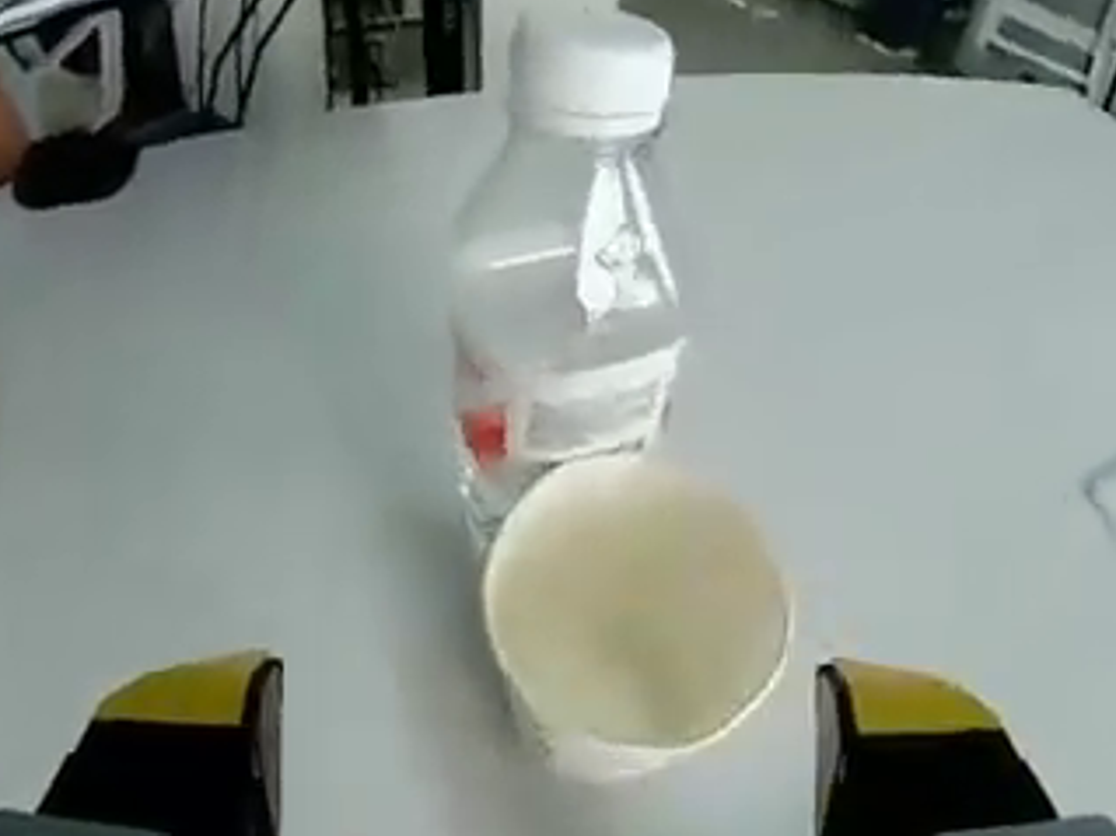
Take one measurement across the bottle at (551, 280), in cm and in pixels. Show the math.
Physical size ≈ 5.0 cm
Endpoints: (451, 283), (672, 277)
Apparent size = √((672 − 451)² + (283 − 277)²) = 221 px
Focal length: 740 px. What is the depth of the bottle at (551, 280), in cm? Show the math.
Distance from the camera = focal length × physical size / apparent size = 740 × 5.0 / 221 = 16.7 cm
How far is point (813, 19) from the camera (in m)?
3.226
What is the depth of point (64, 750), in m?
0.174
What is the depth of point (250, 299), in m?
0.343
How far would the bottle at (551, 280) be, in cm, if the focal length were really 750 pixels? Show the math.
Distance from the camera = focal length × physical size / apparent size = 750 × 5.0 / 221 = 17.0 cm
